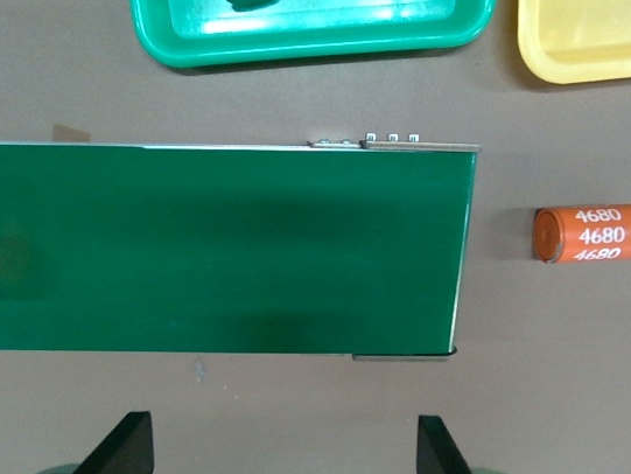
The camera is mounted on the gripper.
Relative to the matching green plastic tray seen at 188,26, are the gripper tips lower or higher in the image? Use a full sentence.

The gripper tips are lower in the image.

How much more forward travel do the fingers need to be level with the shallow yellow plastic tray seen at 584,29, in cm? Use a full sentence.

Depth-wise, along the approach, the shallow yellow plastic tray seen at 584,29 lies in front of the fingers by 19.8 centimeters.

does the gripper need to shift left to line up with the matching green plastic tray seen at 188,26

Yep

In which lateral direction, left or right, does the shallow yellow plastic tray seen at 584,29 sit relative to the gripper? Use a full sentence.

The side of the gripper that the shallow yellow plastic tray seen at 584,29 is on is the right.

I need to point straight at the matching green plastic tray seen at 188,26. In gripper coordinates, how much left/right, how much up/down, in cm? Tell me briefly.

Go 8.4 centimeters to the left and 21.4 centimeters up.

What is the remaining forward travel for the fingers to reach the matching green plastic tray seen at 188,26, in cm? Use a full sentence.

In the gripper's forward direction, the gap from the tips to the matching green plastic tray seen at 188,26 measures 19.6 centimeters.

